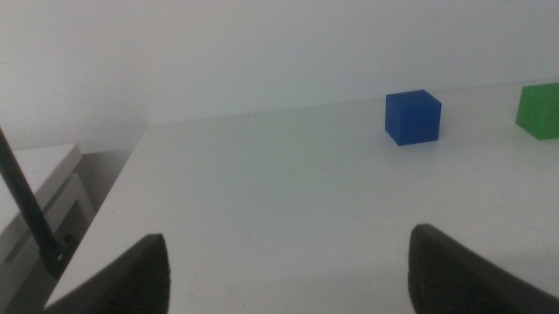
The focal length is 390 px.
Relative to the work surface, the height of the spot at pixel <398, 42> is 3.5 in.
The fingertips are 6.7 in off the work surface.
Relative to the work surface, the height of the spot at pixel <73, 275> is 0.0 in.
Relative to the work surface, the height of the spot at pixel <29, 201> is 0.8 in.
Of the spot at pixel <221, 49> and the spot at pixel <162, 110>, the spot at pixel <162, 110> is lower.
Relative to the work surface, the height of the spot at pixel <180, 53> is 4.6 in.
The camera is 10.0 in above the work surface.
